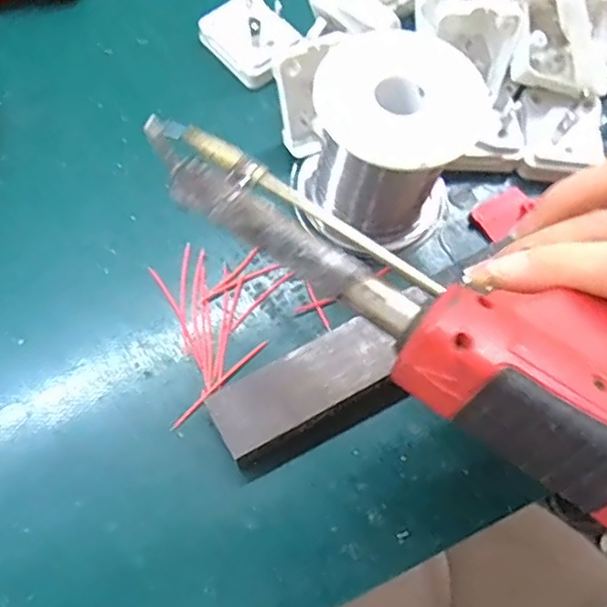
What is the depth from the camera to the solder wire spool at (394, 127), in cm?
27.8
